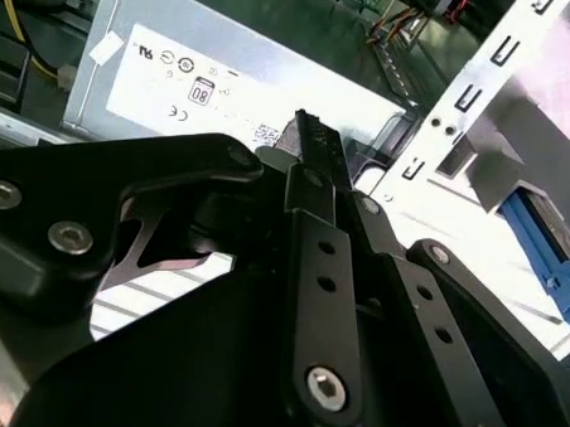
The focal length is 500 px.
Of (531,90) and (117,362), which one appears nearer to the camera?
(117,362)

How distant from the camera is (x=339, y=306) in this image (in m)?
0.080

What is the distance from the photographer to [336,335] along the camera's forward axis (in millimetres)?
74

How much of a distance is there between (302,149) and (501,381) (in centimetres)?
7.5

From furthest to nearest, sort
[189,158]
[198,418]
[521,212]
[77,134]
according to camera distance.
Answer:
[521,212], [77,134], [189,158], [198,418]

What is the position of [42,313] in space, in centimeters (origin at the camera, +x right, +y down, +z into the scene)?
(-3.5, 1.4, 7.2)

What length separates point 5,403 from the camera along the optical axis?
0.225 ft

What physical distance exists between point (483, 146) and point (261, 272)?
1.150 ft

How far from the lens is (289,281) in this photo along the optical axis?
0.081 metres

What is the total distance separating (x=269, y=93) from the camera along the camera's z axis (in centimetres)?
21.1

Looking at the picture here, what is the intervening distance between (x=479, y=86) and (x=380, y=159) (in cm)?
5.1

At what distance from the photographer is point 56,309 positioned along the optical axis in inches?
2.84

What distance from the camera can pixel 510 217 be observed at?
0.370m

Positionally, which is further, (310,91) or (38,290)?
(310,91)

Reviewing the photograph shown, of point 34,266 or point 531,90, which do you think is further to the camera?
point 531,90

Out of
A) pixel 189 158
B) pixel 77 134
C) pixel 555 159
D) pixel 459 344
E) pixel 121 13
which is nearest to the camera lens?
pixel 459 344

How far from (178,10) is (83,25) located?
18.6cm

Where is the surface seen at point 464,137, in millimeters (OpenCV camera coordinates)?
(134, -57, 371)

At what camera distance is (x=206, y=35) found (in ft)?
0.646

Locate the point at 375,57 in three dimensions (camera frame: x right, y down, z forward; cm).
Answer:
(4.8, -8.3, 26.0)

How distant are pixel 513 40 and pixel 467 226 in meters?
0.290

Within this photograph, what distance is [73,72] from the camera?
0.274m

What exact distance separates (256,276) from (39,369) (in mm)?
38
